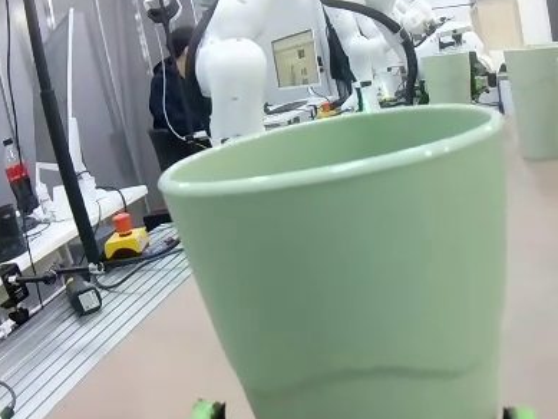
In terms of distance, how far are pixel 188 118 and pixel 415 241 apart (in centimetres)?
305.3

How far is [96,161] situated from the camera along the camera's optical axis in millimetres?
4264

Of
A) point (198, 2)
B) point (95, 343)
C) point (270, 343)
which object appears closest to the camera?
point (270, 343)

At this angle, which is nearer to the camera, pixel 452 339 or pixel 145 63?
pixel 452 339

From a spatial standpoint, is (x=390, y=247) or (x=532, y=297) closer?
(x=390, y=247)

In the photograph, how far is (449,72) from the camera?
2.812 feet

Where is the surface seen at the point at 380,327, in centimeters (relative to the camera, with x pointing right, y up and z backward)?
(2.0, -2.3, -9.7)

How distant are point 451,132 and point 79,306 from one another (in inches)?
33.87

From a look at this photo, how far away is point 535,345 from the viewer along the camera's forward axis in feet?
0.926

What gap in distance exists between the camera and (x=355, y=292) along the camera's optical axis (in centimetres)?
9.2

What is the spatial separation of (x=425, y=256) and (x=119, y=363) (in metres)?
0.355

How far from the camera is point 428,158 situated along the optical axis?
82 millimetres

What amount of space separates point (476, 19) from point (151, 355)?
2.324m

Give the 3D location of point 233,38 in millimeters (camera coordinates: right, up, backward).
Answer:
(-96, 343, -994)

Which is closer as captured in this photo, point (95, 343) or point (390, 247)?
point (390, 247)

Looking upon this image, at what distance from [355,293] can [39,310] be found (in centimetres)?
99.9

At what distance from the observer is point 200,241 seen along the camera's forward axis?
0.099 meters

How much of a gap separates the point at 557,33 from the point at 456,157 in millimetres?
6241

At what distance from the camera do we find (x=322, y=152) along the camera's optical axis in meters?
0.163

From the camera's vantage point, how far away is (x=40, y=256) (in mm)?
965

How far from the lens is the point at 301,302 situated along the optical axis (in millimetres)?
95

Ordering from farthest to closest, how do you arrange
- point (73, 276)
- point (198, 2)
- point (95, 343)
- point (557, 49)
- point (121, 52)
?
point (198, 2)
point (121, 52)
point (73, 276)
point (95, 343)
point (557, 49)

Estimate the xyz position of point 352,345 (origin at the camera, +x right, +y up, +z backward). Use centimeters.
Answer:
(1.4, -2.7, -10.0)
